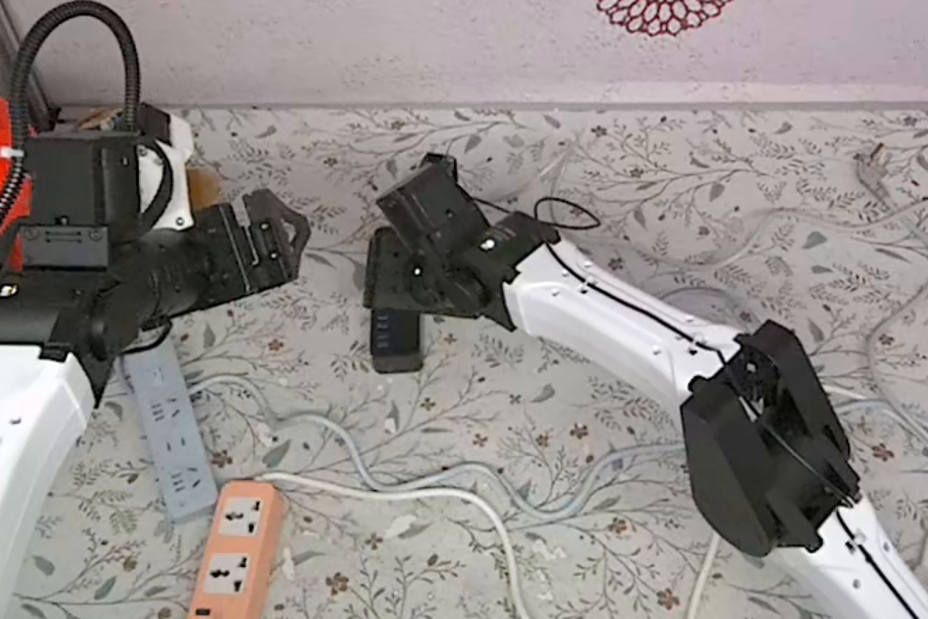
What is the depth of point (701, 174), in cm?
118.8
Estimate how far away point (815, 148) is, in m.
1.21
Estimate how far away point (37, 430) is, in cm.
49.3
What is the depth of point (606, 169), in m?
1.19
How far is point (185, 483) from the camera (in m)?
0.91
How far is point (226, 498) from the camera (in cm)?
90.3
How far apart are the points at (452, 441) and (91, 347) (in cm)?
47.5
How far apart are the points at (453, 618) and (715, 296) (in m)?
0.41
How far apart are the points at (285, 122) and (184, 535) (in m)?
0.51
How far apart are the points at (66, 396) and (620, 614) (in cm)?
53.4
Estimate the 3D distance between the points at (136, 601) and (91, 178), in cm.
45.4
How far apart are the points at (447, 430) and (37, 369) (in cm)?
51.5
